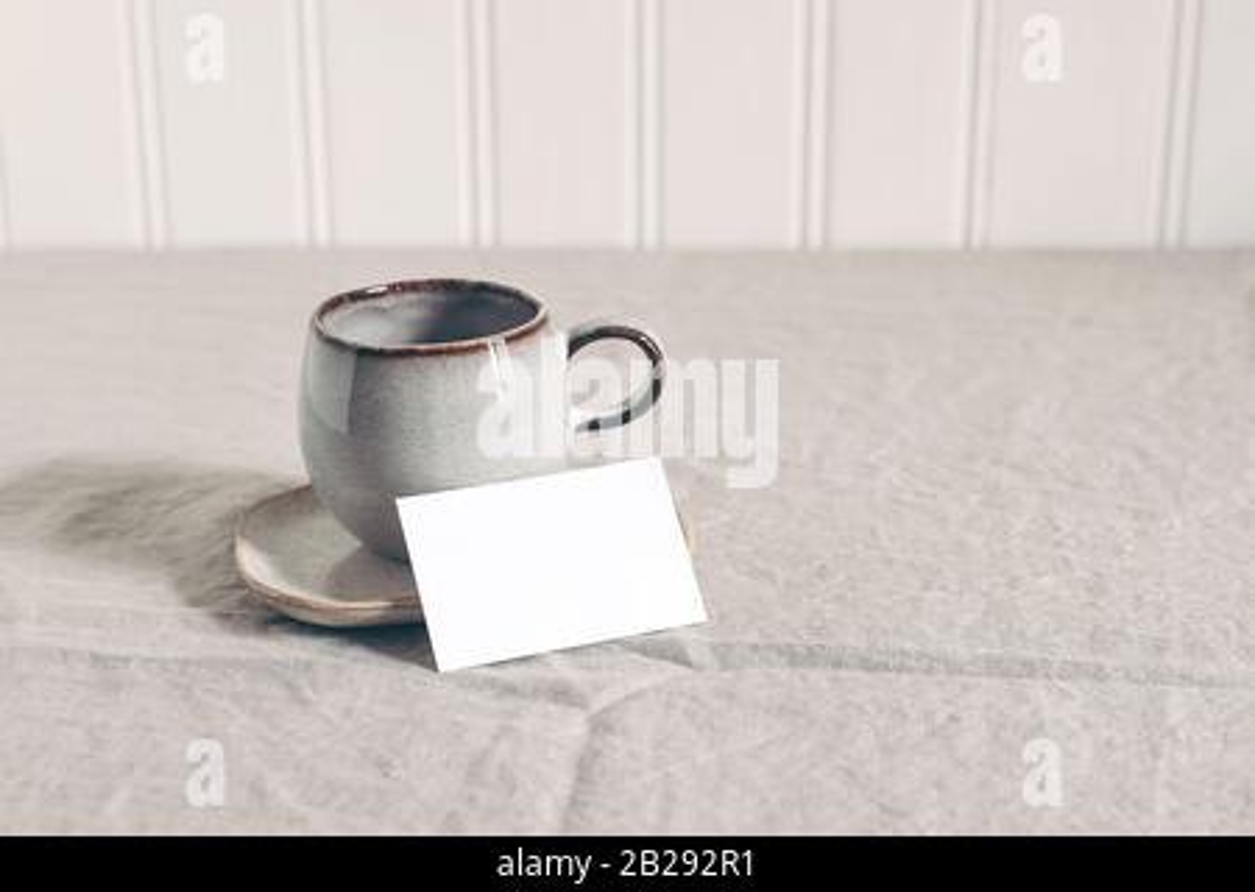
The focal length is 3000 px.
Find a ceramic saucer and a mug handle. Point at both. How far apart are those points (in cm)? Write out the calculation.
Ceramic saucer: at (324, 564), depth: about 95.6 cm
Mug handle: at (642, 391), depth: about 97.6 cm
Gap in the image plane: about 11.6 cm
Depth gap = 97.6 - 95.6 = 2.0 cm
Straight-line distance = sqrt(gap in the image plane^2 + depth gap^2) = sqrt(11.6^2 + 2.0^2) = 11.8 cm
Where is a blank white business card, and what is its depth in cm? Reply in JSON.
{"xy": [550, 561], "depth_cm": 93.0}
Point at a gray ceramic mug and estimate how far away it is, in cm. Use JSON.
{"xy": [430, 394], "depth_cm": 91.7}
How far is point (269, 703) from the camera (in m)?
0.906
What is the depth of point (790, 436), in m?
1.137
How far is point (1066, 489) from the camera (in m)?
1.072
